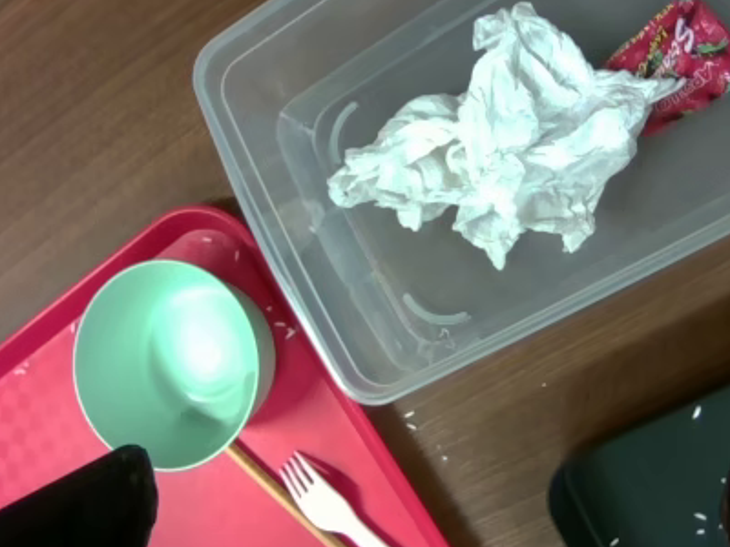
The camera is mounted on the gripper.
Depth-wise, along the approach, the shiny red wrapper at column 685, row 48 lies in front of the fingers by 25 centimeters.
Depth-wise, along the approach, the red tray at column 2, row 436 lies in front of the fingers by 25 centimeters.
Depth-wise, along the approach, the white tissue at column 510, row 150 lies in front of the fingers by 23 centimeters.
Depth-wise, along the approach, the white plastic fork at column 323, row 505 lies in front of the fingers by 19 centimeters.
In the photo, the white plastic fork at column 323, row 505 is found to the left of the gripper.
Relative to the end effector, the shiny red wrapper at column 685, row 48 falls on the right.
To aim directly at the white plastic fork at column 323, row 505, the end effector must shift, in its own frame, down.
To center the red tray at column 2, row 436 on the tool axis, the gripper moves 30 centimeters left and 21 centimeters down.
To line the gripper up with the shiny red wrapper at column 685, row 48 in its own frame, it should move 13 centimeters right and 4 centimeters up.
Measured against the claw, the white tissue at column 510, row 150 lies right.
